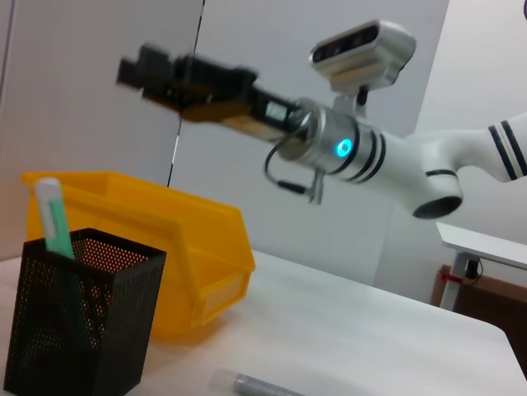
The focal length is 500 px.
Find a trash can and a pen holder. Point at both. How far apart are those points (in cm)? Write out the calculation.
Trash can: at (177, 248), depth ≈ 44.7 cm
Pen holder: at (78, 317), depth ≈ 33.5 cm
Gap in the image plane ≈ 5.8 cm
Depth gap = 44.7 − 33.5 = 11.2 cm
Distance = √(gap in the image plane² + depth gap²) = √(5.8² + 11.2²) = 12.6 cm
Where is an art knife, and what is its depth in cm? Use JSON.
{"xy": [52, 216], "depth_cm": 33.4}
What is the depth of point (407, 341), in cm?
61.9
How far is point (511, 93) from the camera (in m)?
2.356
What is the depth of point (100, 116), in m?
0.705
